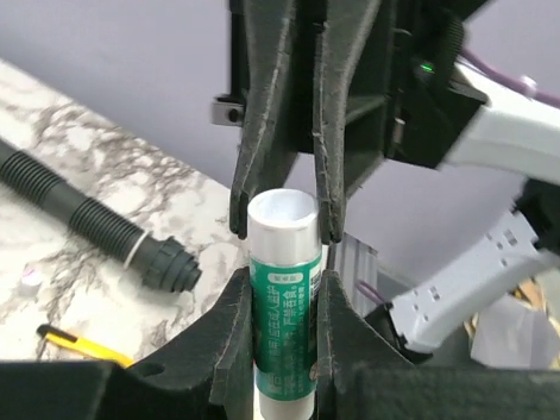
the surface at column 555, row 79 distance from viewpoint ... 25.4 inches
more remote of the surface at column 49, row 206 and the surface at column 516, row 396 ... the surface at column 49, row 206
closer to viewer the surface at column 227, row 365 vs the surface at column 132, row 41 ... the surface at column 227, row 365
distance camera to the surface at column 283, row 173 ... 6.3 inches
